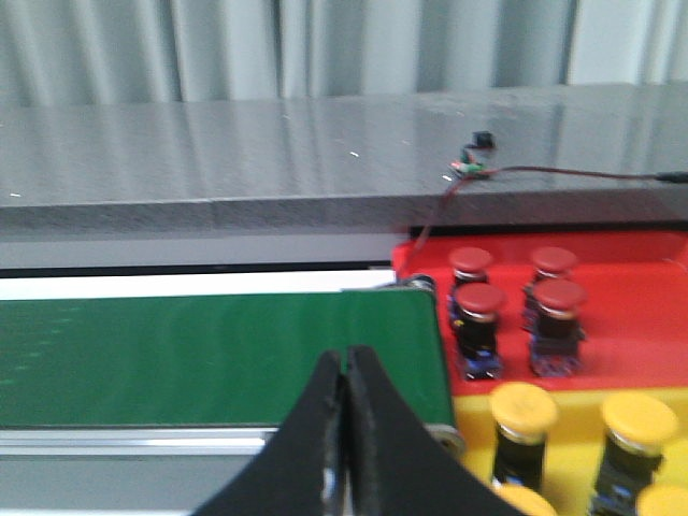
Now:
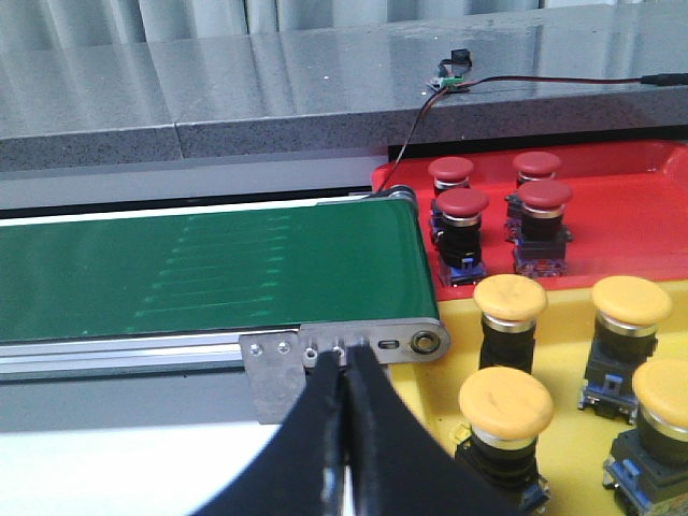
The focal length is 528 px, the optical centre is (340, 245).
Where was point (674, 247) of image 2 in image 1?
[687, 346]
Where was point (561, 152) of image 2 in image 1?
[579, 240]
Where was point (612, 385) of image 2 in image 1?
[619, 498]
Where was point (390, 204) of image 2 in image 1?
[410, 295]
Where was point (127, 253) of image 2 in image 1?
[161, 332]
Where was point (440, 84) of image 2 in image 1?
[462, 170]
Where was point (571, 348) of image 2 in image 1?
[582, 450]
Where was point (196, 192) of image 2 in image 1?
[224, 260]
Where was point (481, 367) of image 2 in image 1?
[494, 472]
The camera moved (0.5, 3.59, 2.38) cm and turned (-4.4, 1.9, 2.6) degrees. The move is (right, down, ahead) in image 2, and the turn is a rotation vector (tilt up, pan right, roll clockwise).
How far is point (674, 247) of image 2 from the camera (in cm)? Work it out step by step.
In image 1: (687, 346)
Lens distortion: small
Corrected for the turn = (687, 346) rotated by (4.4, -1.9, -2.6) degrees = (662, 288)
Shift in y = 288 - 247 = 41 px
Pixels from centre = 288 - 245 = 43 px
Depth = (focal length * move down - pixels from centre * move ahead) / shift = (528 * 3.59 - 43 * 2.38) / 41 = (1895.52 - 102.34) / 41 = 1793.18 / 41 = 43.7 cm
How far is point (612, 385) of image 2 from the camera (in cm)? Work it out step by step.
In image 1: (619, 498)
Lens distortion: small
Corrected for the turn = (619, 498) rotated by (4.4, -1.9, -2.6) degrees = (598, 434)
Shift in y = 434 - 385 = 49 px
Pixels from centre = 434 - 245 = 189 px
Depth = (focal length * move down - pixels from centre * move ahead) / shift = (528 * 3.59 - 189 * 2.38) / 49 = (1895.52 - 449.82) / 49 = 1445.7 / 49 = 29.5 cm
